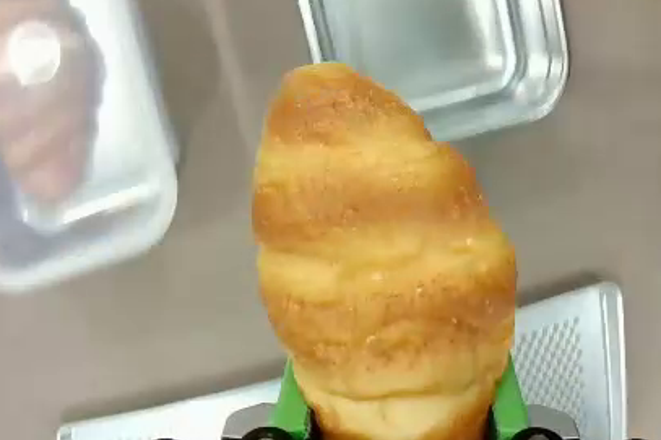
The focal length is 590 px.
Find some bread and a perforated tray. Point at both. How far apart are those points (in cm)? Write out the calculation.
Bread: pixel (388, 270), depth ≈ 10.3 cm
Perforated tray: pixel (569, 359), depth ≈ 40.1 cm
Gap in the image plane ≈ 15.9 cm
Depth gap = 40.1 − 10.3 = 29.8 cm
Distance = √(gap in the image plane² + depth gap²) = √(15.9² + 29.8²) = 33.8 cm
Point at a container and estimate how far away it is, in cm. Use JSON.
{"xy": [31, 72], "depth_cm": 26.1}
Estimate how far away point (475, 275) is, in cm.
10.9
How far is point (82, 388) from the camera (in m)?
0.34
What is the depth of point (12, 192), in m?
0.29
